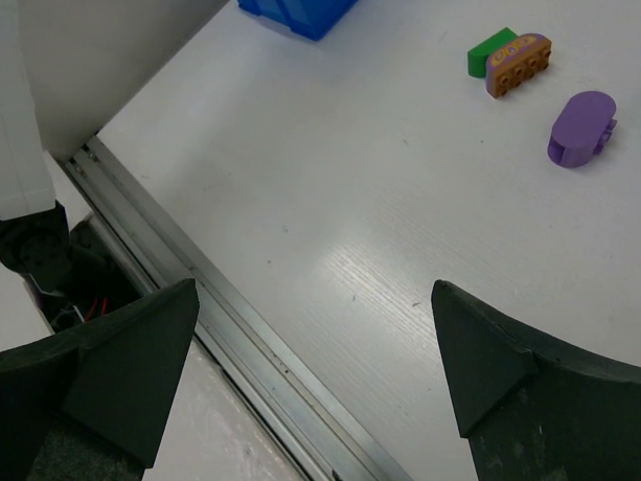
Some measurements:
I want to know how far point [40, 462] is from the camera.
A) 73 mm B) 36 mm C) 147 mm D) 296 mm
A
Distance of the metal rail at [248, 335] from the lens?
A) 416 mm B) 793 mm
A
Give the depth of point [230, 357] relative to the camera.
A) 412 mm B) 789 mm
A
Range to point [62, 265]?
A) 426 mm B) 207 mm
A
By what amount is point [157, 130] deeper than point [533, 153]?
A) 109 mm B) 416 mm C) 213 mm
C
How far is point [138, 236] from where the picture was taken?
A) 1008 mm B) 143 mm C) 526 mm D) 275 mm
C
